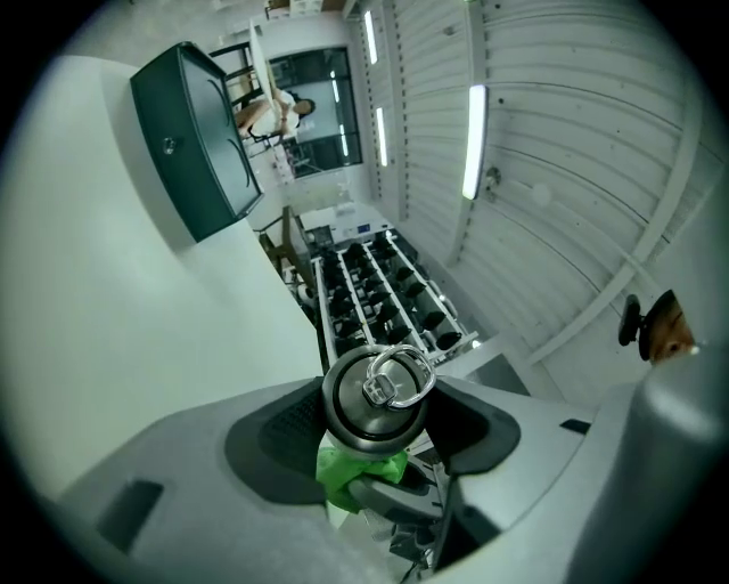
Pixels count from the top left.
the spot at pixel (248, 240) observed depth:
33cm
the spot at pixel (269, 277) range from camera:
39cm
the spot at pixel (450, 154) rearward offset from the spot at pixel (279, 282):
156cm
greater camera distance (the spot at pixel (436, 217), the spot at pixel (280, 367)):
The spot at pixel (436, 217)
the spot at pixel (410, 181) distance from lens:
332cm
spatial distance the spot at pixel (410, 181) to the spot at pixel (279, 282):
387cm
